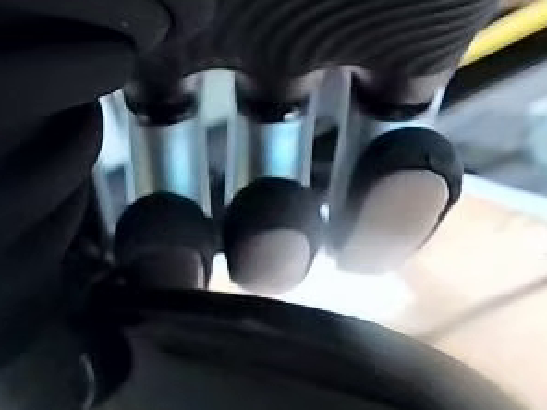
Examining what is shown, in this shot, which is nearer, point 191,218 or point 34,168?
point 34,168

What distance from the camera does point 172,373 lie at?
0.114 meters

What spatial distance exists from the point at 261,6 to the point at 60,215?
3.9 centimetres

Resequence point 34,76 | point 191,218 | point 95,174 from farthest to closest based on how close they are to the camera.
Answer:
point 191,218, point 95,174, point 34,76

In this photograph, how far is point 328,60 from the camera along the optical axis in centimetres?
9.5

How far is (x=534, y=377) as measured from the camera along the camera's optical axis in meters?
0.168

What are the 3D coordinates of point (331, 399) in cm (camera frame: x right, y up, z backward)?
(1.3, -4.2, -11.8)

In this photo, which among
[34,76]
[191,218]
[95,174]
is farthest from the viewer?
[191,218]

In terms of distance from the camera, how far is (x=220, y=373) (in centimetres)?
11.6

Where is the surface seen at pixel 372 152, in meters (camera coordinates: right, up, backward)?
(0.018, 0.009, -0.110)

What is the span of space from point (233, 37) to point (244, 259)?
4.7 centimetres

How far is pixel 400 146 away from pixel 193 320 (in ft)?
0.170

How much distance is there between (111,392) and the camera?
0.103 m

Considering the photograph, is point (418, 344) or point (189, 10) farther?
point (418, 344)

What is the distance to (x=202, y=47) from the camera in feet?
0.299

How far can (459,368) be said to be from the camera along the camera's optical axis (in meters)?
0.133

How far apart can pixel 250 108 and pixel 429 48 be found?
33 millimetres

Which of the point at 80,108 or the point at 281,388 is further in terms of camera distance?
the point at 281,388

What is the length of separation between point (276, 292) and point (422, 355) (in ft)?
0.120

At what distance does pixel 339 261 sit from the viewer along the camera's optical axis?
0.124 m

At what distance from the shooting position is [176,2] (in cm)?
6.6

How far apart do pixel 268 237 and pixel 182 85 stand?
34mm

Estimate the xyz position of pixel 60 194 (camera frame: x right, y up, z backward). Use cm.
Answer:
(-2.6, 0.1, -6.7)
